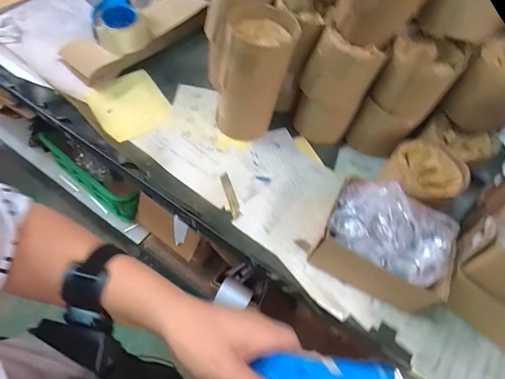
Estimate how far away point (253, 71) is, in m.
0.59
